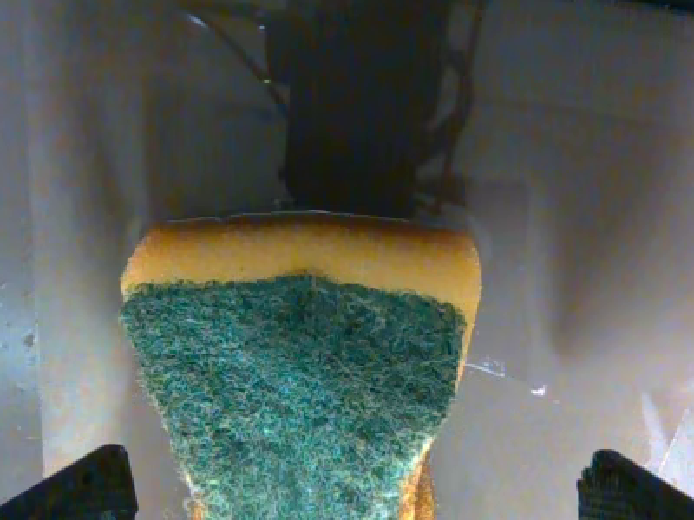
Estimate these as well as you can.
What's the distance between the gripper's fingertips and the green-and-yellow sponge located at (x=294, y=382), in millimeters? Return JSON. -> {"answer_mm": 25}
